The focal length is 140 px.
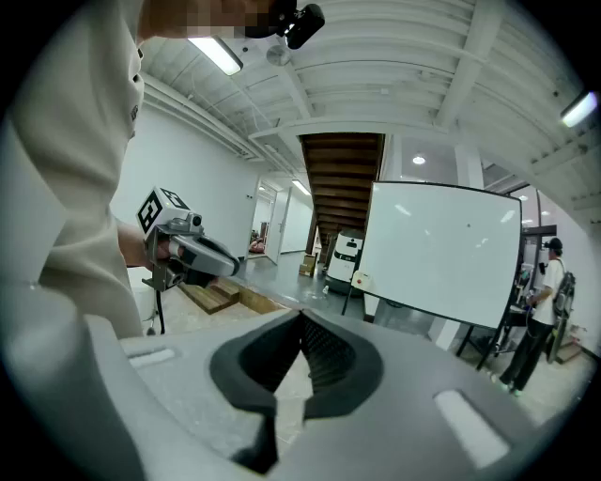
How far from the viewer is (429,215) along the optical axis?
2.554 ft

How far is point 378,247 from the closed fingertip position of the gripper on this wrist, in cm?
106.4

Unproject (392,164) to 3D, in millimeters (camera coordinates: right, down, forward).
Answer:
(1097, -912, 1433)

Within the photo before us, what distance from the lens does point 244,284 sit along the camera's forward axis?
1.99 meters

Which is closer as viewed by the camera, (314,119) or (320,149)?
(314,119)

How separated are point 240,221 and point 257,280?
4.869 ft

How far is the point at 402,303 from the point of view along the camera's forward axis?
84.3 centimetres

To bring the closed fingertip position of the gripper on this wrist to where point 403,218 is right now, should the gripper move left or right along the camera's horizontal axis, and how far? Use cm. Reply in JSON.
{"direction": "right", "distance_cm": 73.6}

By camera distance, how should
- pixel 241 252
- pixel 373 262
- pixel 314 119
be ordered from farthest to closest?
pixel 241 252, pixel 314 119, pixel 373 262

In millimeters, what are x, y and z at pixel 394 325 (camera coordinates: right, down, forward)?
(1210, 1116, 1503)

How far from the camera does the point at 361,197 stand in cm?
260.8

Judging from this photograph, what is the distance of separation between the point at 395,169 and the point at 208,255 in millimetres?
1924

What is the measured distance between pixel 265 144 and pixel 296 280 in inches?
100.55

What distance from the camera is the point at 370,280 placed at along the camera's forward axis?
3.322 feet

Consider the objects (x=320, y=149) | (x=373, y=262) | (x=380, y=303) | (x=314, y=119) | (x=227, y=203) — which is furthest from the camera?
(x=227, y=203)

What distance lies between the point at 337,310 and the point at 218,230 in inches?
99.15

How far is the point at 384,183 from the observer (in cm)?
99.0

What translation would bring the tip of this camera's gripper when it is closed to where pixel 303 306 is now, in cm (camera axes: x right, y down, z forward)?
(2.6, 77.8, 157.4)

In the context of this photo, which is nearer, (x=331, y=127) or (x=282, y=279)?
(x=331, y=127)

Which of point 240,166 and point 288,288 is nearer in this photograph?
point 288,288

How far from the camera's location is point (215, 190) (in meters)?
2.32

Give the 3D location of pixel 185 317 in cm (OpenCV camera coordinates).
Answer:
(-138.5, 91.3, 128.4)

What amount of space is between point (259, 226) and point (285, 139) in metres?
3.97

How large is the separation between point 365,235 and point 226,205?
103.66 inches

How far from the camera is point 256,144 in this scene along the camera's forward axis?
2.13m

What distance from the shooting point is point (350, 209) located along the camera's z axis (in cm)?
309.3

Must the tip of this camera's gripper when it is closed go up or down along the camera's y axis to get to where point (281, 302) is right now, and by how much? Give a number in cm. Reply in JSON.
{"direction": "down", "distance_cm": 73.6}
